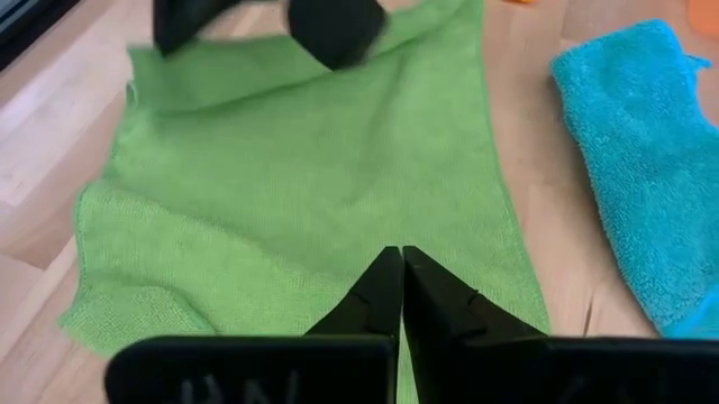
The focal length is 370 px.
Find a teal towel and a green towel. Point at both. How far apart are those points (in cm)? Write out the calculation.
Teal towel: pixel (645, 135), depth: about 25.5 cm
Green towel: pixel (290, 166), depth: about 25.5 cm
Difference in the image plane: about 25.2 cm
Depth difference = 25.5 - 25.5 = 0.0 cm
Distance = sqrt(difference in the image plane^2 + depth difference^2) = sqrt(25.2^2 + 0.0^2) = 25.2 cm
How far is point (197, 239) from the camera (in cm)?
23.1
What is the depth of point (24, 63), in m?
0.290
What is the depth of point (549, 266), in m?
0.240
